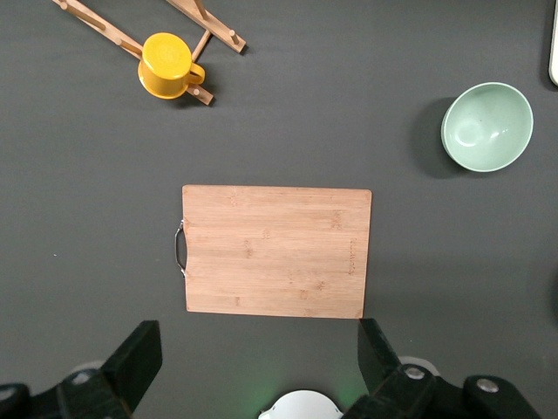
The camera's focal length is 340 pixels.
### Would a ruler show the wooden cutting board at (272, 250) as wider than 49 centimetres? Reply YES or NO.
NO

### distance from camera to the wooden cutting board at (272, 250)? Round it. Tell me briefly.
The camera is separated from the wooden cutting board at (272, 250) by 61 centimetres.

